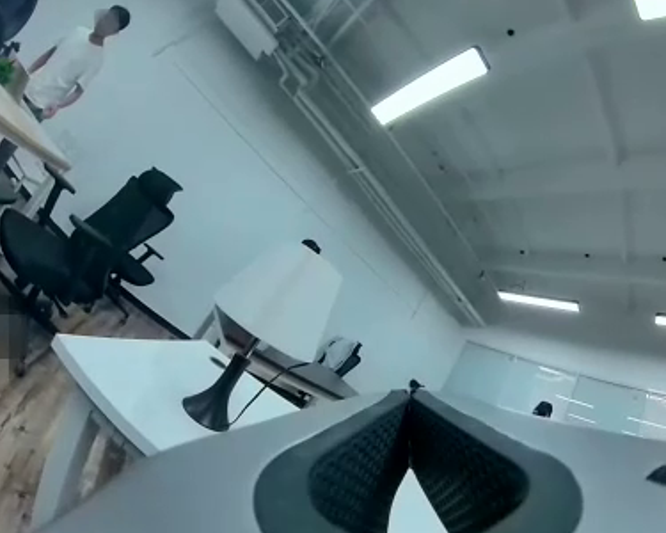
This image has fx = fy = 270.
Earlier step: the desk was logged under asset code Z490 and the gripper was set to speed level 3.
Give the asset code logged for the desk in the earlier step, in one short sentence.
The desk was logged under asset code Z490.
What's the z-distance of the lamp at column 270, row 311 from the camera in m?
0.44 meters.
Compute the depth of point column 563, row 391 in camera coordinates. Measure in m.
2.80 meters.
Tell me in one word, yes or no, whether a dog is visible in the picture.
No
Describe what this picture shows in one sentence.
A tilted view of an office with white walls, a lamp on a white desk, a black office chair, a person in a white shirt at the upper left, and dark gripper fingers at the bottom.
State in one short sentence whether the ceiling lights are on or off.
The ceiling lights are on.
